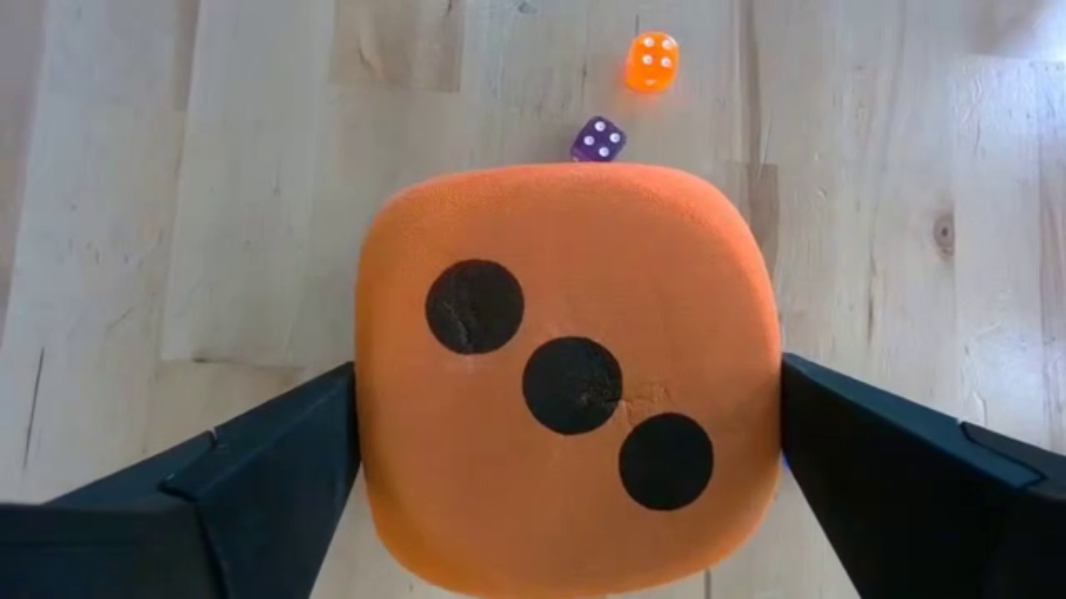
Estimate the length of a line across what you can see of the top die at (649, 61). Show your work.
True size ≈ 1.6 cm
Edges: (627, 61), (678, 61)
Apparent size = 678 - 627 = 51 px
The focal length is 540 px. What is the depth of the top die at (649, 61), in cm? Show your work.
Distance = focal length · true size / apparent size = 540 · 1.6 / 51 = 16.9 cm
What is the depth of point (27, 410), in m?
0.164
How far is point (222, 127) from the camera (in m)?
0.174
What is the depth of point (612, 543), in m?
0.097
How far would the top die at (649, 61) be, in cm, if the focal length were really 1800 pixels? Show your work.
Distance = focal length · true size / apparent size = 1800 · 1.6 / 51 = 56.5 cm
